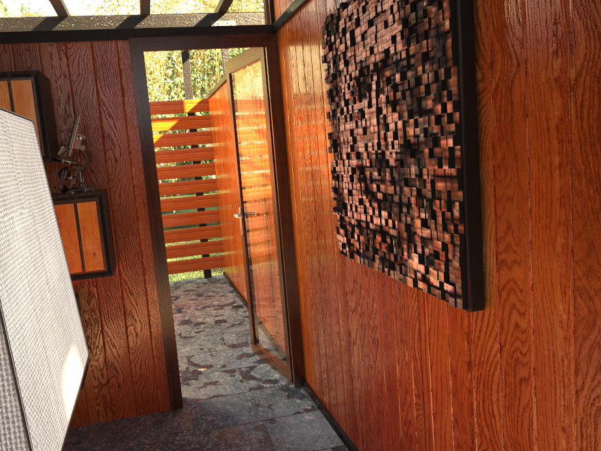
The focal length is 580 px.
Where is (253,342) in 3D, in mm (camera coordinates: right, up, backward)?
(-312, -782, -3835)

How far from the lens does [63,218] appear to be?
8.29ft

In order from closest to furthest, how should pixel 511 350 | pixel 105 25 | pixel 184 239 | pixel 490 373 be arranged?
pixel 511 350
pixel 490 373
pixel 105 25
pixel 184 239

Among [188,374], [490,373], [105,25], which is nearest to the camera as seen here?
[490,373]

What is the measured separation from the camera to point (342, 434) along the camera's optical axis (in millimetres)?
2583

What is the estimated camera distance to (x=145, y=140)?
288cm

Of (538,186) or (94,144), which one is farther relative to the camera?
(94,144)

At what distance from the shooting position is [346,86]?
1.92 meters

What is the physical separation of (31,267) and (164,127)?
19.0 feet

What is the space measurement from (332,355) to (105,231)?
1.18m

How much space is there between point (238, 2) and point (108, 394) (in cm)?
214

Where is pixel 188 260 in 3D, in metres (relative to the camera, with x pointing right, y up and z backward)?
(-1.21, -0.38, -6.24)

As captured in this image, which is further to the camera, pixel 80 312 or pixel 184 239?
pixel 184 239

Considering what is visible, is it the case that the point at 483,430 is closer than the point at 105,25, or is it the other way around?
the point at 483,430

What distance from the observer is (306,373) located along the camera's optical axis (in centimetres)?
320

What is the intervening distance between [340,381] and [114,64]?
1.86 metres

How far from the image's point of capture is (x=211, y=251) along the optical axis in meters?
6.29

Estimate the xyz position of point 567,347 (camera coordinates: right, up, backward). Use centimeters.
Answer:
(51, -23, -111)

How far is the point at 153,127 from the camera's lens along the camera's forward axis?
6.00 meters

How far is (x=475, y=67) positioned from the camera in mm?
1278

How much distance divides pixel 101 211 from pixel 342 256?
3.65 feet

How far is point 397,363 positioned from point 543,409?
75 centimetres

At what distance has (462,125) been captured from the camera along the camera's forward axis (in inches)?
50.6
